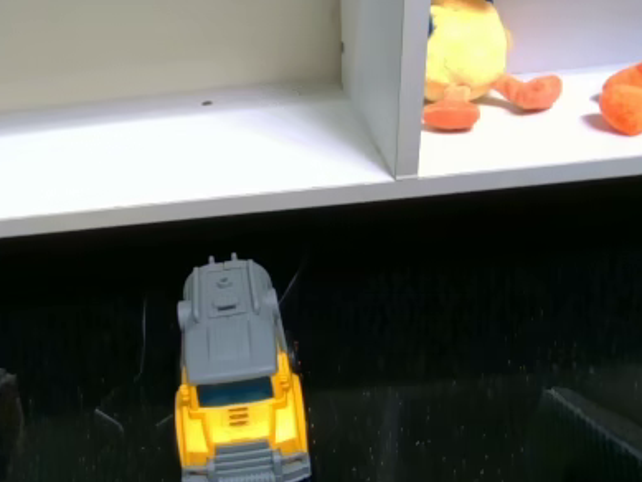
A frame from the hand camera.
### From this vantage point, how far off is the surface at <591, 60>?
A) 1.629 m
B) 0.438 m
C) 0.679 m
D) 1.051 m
B) 0.438 m

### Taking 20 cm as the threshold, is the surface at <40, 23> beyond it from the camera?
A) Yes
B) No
A) Yes

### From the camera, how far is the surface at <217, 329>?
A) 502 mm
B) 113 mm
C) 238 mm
C) 238 mm

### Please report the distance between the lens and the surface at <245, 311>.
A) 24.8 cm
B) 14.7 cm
A) 24.8 cm

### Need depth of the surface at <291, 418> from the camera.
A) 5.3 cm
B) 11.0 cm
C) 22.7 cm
C) 22.7 cm

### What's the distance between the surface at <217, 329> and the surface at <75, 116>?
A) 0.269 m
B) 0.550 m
A) 0.269 m

